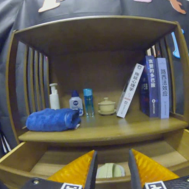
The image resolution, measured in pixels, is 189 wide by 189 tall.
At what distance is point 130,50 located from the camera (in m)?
0.631

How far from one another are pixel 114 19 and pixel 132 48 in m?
0.320

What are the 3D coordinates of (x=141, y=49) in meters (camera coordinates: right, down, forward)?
(0.248, -0.285, 0.621)

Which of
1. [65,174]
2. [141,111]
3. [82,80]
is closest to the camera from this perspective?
[65,174]

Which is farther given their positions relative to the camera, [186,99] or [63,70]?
[63,70]

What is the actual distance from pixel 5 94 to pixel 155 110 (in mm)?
788

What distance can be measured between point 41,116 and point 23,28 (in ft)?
2.462

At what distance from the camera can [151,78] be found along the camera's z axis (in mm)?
433

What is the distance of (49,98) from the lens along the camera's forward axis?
1.970 ft

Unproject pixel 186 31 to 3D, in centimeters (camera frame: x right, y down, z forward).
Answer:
(70.7, -61.1, 70.4)

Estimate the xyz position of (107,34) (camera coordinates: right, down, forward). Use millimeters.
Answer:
(40, -265, 432)

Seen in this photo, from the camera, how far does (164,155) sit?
31.4 cm

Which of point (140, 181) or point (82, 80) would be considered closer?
point (140, 181)

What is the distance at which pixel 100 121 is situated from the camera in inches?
18.27

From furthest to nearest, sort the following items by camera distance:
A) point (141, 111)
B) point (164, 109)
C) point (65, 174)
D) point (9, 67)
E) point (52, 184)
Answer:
1. point (141, 111)
2. point (164, 109)
3. point (9, 67)
4. point (65, 174)
5. point (52, 184)

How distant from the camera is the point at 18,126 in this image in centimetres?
33.7

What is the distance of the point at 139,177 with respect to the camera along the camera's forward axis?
0.233 feet

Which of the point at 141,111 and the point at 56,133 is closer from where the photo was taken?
the point at 56,133

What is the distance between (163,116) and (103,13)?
2.668 ft

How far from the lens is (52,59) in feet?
2.167

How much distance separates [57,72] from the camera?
0.663 meters

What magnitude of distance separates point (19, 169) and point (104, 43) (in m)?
0.634

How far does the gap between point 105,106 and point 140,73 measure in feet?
0.709
